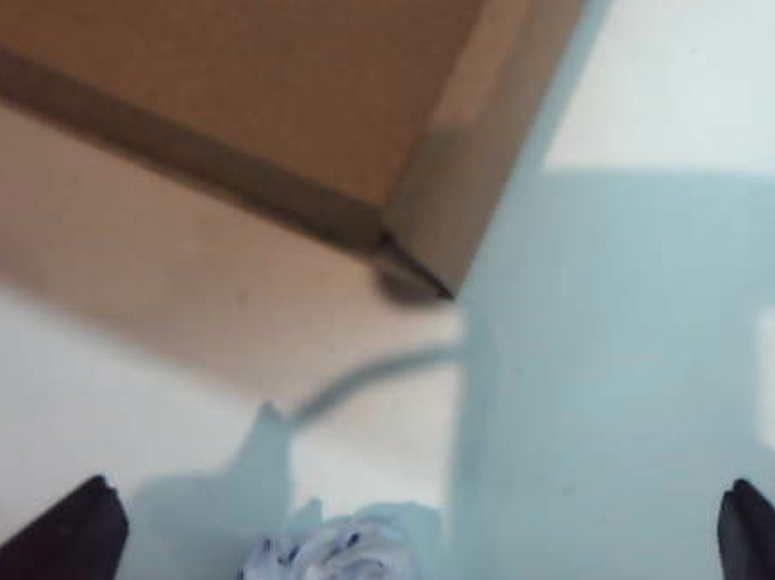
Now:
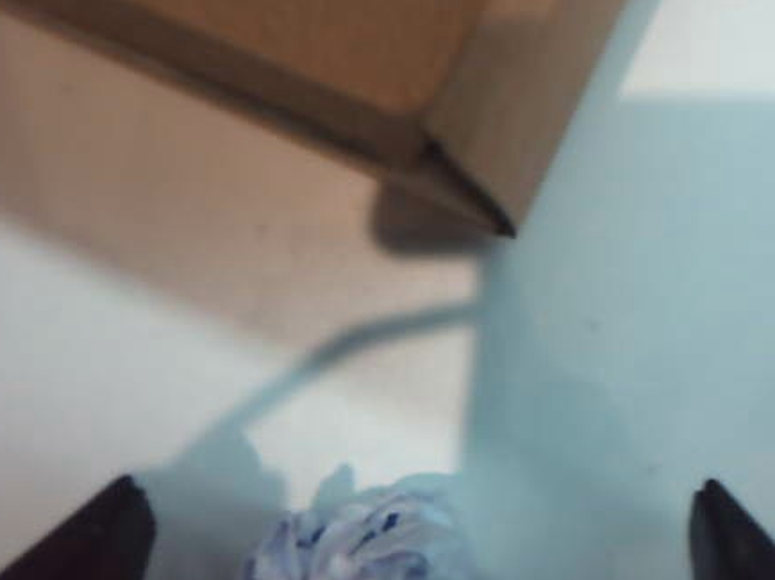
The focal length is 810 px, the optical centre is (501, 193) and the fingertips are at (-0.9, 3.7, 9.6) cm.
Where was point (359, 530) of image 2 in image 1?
[329, 547]
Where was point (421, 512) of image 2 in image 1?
[378, 531]
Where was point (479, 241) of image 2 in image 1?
[430, 302]
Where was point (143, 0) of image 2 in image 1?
[141, 102]
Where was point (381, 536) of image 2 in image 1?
[346, 550]
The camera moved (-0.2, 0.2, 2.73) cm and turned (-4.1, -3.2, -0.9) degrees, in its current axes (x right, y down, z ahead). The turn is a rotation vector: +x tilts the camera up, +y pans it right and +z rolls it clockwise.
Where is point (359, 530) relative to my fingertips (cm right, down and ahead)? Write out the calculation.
Match in image 1: (329, 547)
Lens distortion: small
With the camera's turn undone = (329, 547) rotated by (4.1, 3.2, 0.9) degrees = (375, 474)
Shift in y = 474 - 530 = -56 px
Pixels from centre = 474 - 193 = 281 px
Depth = (focal length × move down - pixels from centre × move ahead) / shift = (810 × 0.2 - 281 × 2.73) / (-56) = (162 - 767.13) / (-56) = -605.13 / (-56) = 10.8 cm
Right of the camera = (x - centre x) × depth / focal length = (359 - 501) × 10.8 / 810 = -1.9 cm
Down from the camera = (y - centre y) × depth / focal length = (530 - 193) × 10.8 / 810 = 4.5 cm
From the fingertips = (right, down, depth) - fingertips = (-1.9, 4.5, 10.8) - (-0.9, 3.7, 9.6) = (-1.0, 0.8, 1.2) cm
Between the fingers? maybe
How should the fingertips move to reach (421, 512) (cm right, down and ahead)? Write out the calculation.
Match in image 1: (378, 531)
Lens distortion: small
With the camera's turn undone = (378, 531) rotated by (4.1, 3.2, 0.9) degrees = (422, 461)
Shift in y = 461 - 512 = -51 px
Pixels from centre = 461 - 193 = 268 px
Depth = (focal length × move down - pixels from centre × move ahead) / shift = (810 × 0.2 - 268 × 2.73) / (-51) = (162 - 731.64) / (-51) = -569.64 / (-51) = 11.2 cm
Right of the camera = (x - centre x) × depth / focal length = (421 - 501) × 11.2 / 810 = -1.1 cm
Down from the camera = (y - centre y) × depth / focal length = (512 - 193) × 11.2 / 810 = 4.4 cm
From the fingertips = (right, down, depth) - fingertips = (-1.1, 4.4, 11.2) - (-0.9, 3.7, 9.6) = (-0.2, 0.7, 1.6) cm
Between the fingers? maybe
